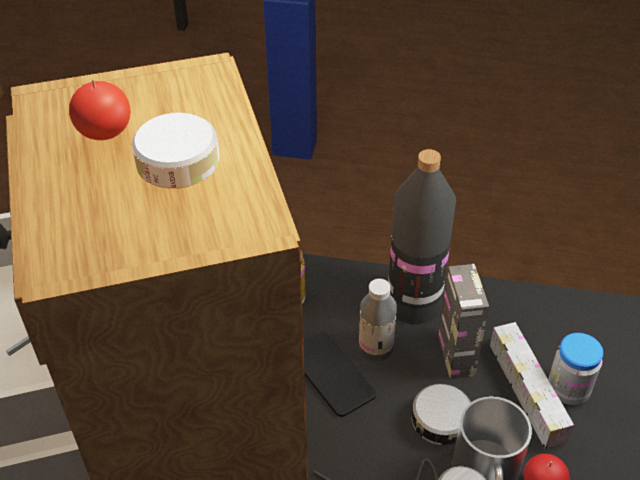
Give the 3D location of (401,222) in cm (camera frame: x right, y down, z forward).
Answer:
(11.7, -2.5, 126.1)

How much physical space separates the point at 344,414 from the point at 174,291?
0.532 m

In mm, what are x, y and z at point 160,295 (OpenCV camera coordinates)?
(-148, 51, 815)

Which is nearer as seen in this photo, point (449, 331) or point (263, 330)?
point (263, 330)

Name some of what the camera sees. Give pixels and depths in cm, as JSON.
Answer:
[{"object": "bottle", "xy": [421, 241], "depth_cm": 126.6}]

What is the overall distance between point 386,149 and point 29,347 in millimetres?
2086

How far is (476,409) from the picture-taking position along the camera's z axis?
3.892ft

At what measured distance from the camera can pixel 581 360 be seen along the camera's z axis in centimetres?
122.8

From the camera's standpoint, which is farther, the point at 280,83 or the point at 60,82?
the point at 280,83

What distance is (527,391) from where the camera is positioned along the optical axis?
1260mm

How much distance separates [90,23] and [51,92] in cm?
274.6

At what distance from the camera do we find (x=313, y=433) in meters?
1.262

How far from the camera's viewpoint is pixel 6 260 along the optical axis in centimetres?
112.9

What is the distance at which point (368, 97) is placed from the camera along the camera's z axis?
320.8cm

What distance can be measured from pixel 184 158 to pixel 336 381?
1.854 feet

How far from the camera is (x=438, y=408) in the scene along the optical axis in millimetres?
1249

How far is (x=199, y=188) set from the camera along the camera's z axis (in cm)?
87.8

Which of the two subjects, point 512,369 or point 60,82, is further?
point 512,369
